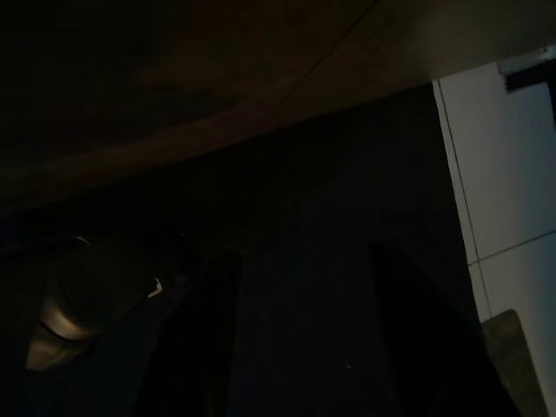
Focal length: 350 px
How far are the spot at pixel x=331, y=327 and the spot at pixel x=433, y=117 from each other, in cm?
48 cm
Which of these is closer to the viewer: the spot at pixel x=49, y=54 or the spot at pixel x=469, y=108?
the spot at pixel x=49, y=54
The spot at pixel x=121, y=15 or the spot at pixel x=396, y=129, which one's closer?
the spot at pixel x=121, y=15
